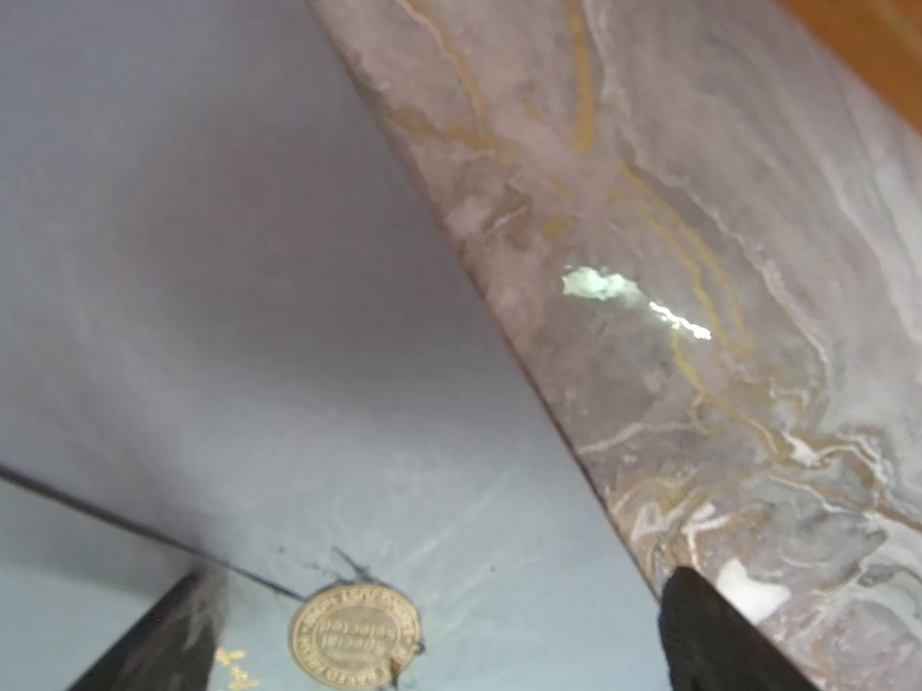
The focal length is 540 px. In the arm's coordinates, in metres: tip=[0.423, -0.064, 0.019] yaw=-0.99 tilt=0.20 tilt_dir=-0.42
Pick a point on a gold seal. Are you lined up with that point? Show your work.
Gold seal: at (356, 637)
Where the gripper would land: (434, 561)
Offset right in the picture ~ -0.015 m
Offset up in the picture ~ -0.016 m
Picture right, in the arm's axes = (cos(yaw), sin(yaw)) = (cos(-0.99), sin(-0.99)) = (0.549, -0.836)
Picture up, in the arm's axes = (-sin(yaw), cos(yaw)) = (0.836, 0.549)
Move = offset right * picture right + offset up * picture up = -0.015 * (0.549, -0.836) + (-0.016) * (0.836, 0.549) = (-0.022, 0.004) m
New position = tip + move = (0.423, -0.064) + (-0.022, 0.004) = (0.401, -0.060) m
Length of the move = sqrt((-0.022)**2 + 0.004**2) = 0.022 m
Lined up (within 0.02 m)? 0.022 >= 0.02, so no
